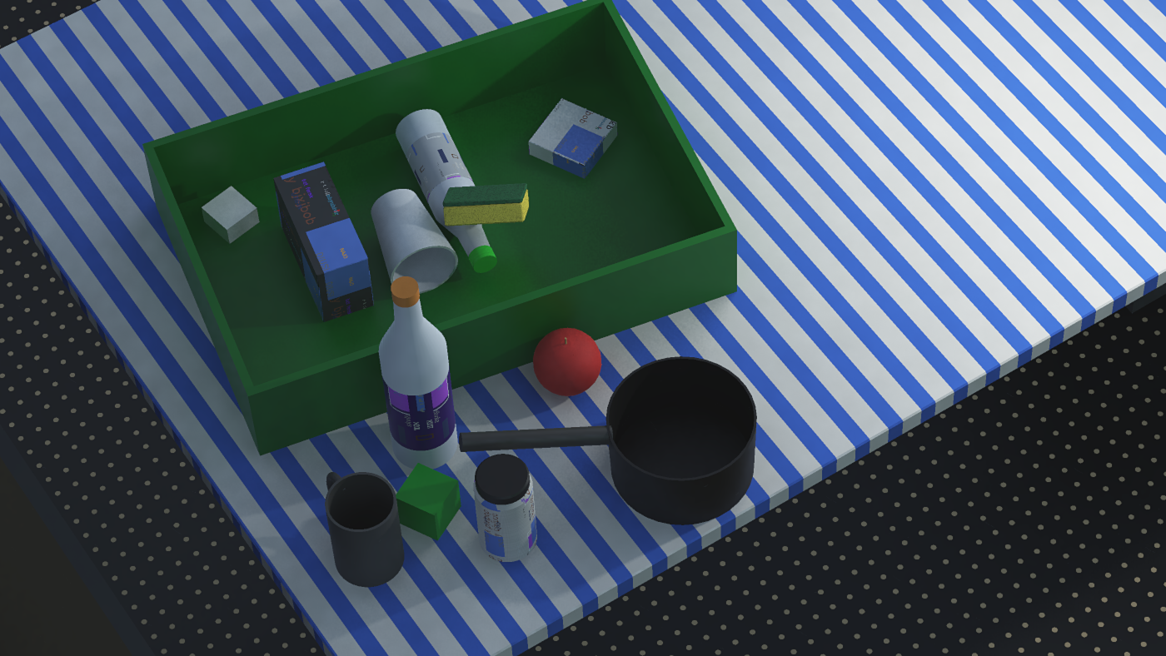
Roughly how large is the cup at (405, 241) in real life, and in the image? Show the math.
Physical size ≈ 12.5 cm
Endpoints: (377, 200), (436, 286)
Apparent size = √((436 − 377)² + (286 − 200)²) = 104 px
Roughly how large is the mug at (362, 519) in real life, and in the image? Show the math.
Physical size ≈ 13.3 cm
Endpoints: (356, 472), (372, 586)
Apparent size = √((372 − 356)² + (586 − 472)²) = 115 px
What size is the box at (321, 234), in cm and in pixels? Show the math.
Physical size ≈ 18.4 cm
Endpoints: (293, 171), (355, 311)
Apparent size = √((355 − 293)² + (311 − 171)²) = 153 px
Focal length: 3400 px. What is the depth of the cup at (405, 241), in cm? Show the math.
Distance = focal length × physical size / apparent size = 3400 × 12.5 / 104 = 408.7 cm
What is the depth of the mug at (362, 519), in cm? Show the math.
Distance = focal length × physical size / apparent size = 3400 × 13.3 / 115 = 393.2 cm
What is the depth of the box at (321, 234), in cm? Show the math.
Distance = focal length × physical size / apparent size = 3400 × 18.4 / 153 = 408.9 cm
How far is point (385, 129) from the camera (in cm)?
419.0
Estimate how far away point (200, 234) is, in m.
4.120
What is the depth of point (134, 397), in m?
5.026
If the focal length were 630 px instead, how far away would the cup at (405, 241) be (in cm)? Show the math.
Distance = focal length × physical size / apparent size = 630 × 12.5 / 104 = 75.7 cm
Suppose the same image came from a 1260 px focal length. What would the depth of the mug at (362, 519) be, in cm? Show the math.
Distance = focal length × physical size / apparent size = 1260 × 13.3 / 115 = 145.7 cm
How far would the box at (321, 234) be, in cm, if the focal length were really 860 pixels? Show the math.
Distance = focal length × physical size / apparent size = 860 × 18.4 / 153 = 103.4 cm
